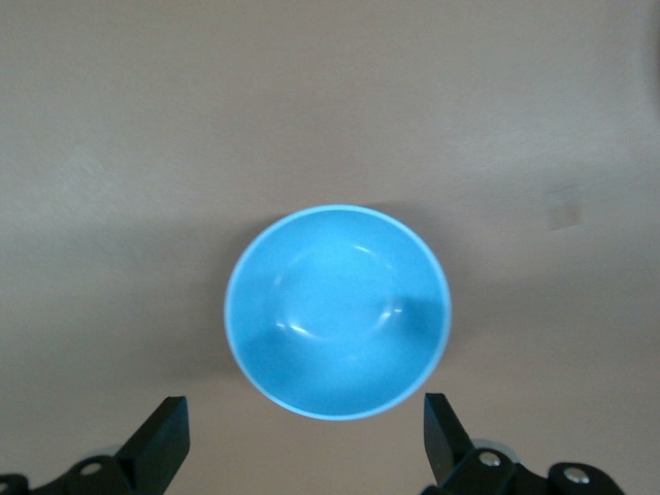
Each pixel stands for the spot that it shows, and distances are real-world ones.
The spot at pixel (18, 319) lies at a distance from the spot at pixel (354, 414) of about 25 cm.
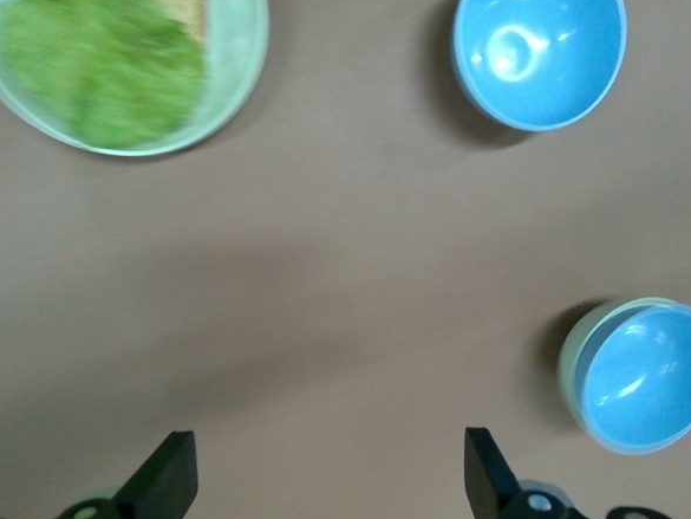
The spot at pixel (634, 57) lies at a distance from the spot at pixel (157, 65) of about 40 cm.
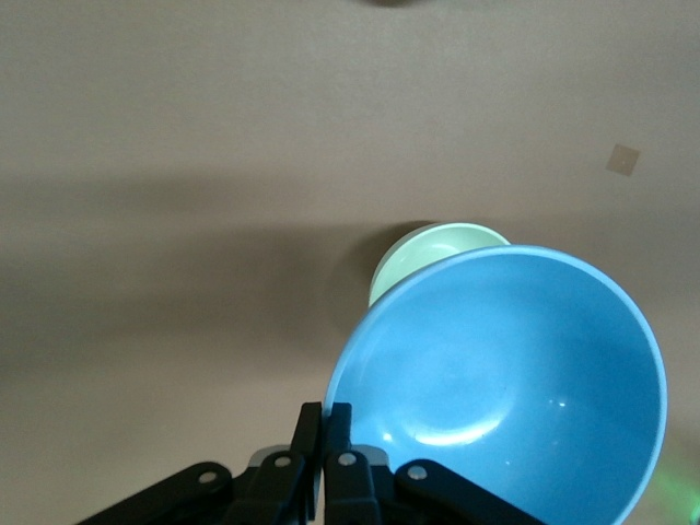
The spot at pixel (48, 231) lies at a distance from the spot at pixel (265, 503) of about 32 cm.
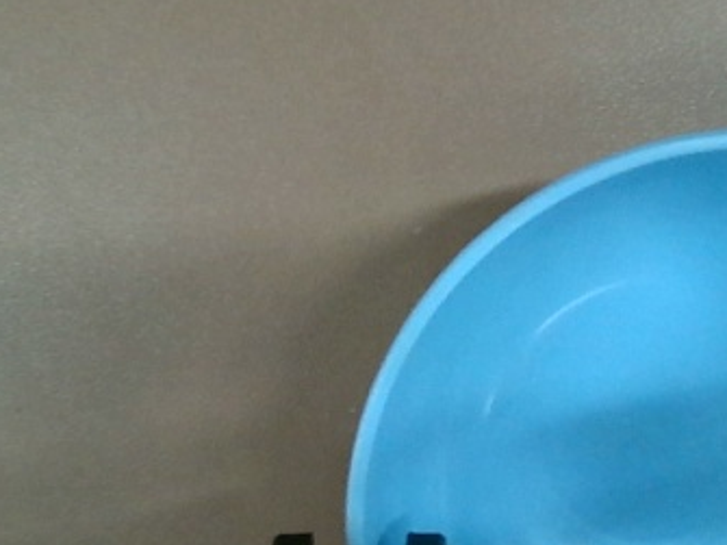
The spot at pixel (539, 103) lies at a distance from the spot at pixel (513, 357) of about 6 cm.
